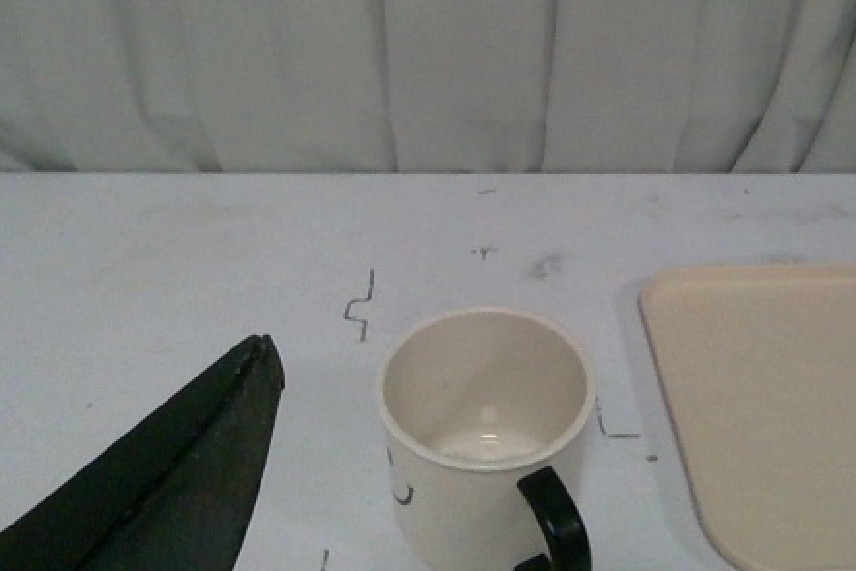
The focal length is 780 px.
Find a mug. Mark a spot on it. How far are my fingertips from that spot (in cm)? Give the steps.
Where the fingertips would meet: at (575, 342), depth ≈ 10.2 cm
Mug: at (485, 391), depth ≈ 39.0 cm
Forward = object depth - fingertip depth = 39.0 - 10.2 = 28.8 cm
Right of the fingertips ≈ -2.0 cm
Down from the fingertips ≈ 8.6 cm
Distance = √(forward² + right² + down²) = √(28.8² + (-2.0)² + 8.6²) = 30.1 cm
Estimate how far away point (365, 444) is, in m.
0.400
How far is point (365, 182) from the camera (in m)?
0.623
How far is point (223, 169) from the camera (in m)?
0.623
